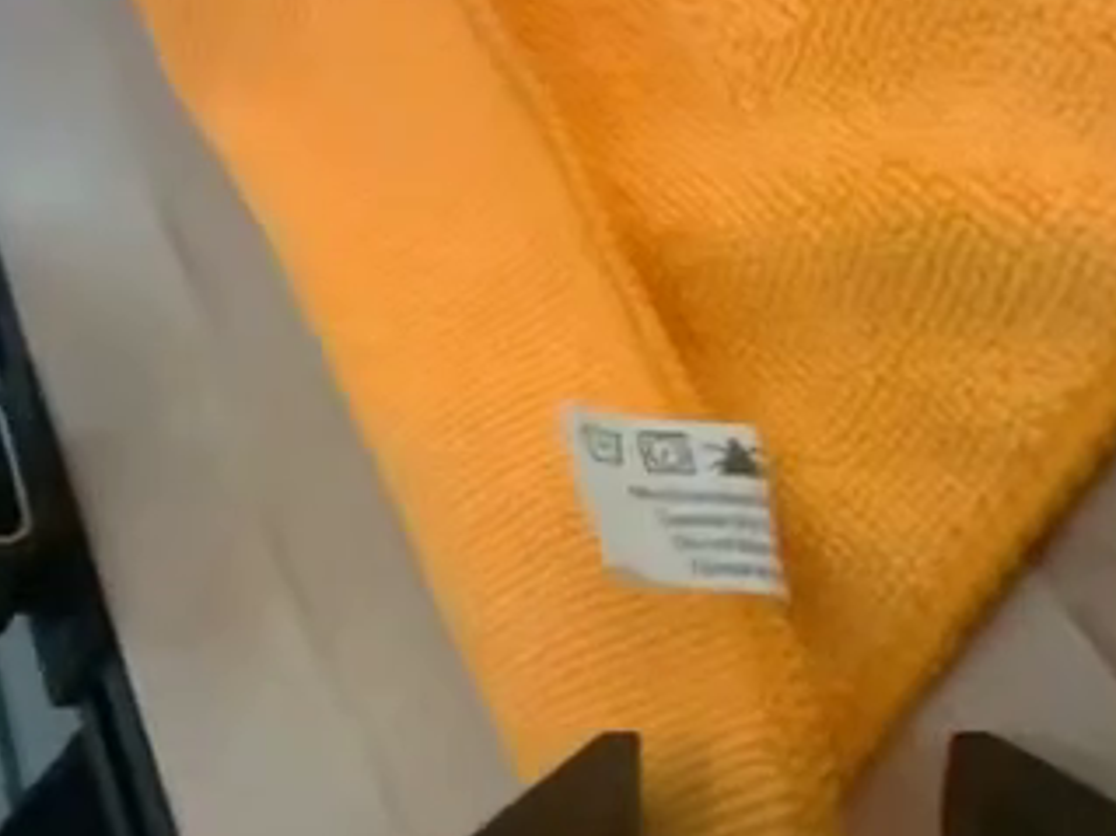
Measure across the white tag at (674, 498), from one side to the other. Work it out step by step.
Physical size ≈ 1.8 cm
Opposite edges: (666, 586), (683, 419)
Size in the image = √((683 - 666)² + (586 - 419)²) = 168 px
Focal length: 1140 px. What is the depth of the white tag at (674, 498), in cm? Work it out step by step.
Depth = focal length × physical size / size in the image = 1140 × 1.8 / 168 = 12.2 cm
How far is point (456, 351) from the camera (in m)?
0.144
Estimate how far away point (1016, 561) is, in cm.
10.5
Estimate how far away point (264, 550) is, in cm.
18.5
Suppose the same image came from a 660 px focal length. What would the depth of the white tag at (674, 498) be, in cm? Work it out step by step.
Depth = focal length × physical size / size in the image = 660 × 1.8 / 168 = 7.1 cm
